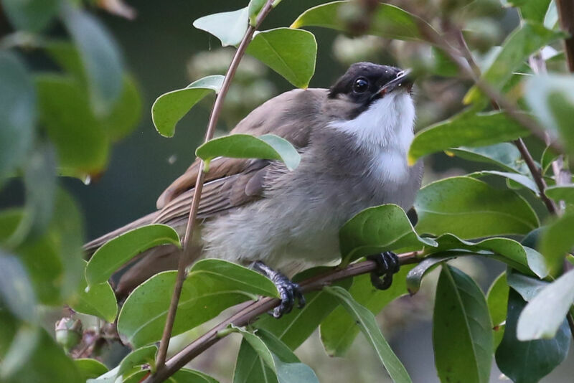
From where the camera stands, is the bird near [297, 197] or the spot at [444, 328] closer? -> spot at [444, 328]
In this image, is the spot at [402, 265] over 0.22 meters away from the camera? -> Yes.
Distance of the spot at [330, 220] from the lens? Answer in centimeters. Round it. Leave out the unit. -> 63
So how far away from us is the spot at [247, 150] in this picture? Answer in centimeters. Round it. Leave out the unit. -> 42
